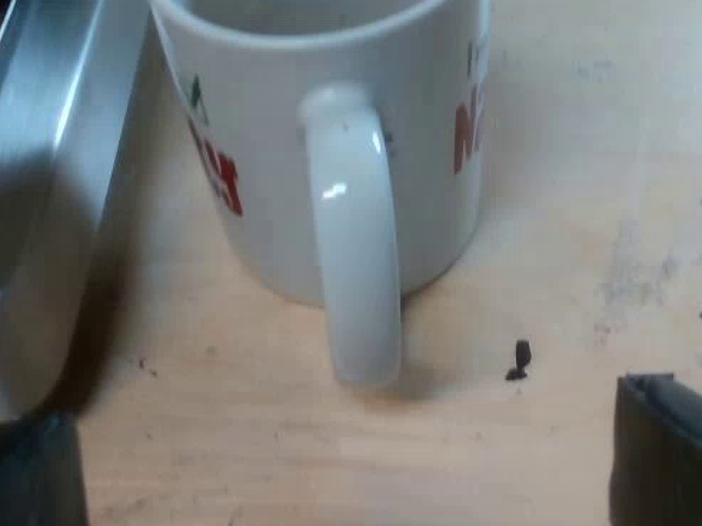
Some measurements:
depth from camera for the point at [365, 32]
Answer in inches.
It's 7.2 in away.
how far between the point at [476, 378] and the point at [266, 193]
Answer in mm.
Straight line: 76 mm.
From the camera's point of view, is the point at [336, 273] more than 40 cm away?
Nope
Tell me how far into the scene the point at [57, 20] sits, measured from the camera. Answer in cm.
26.1 cm from the camera.
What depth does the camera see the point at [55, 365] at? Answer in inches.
The depth is 8.9 in.
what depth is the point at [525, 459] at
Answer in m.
It's 0.223 m away.
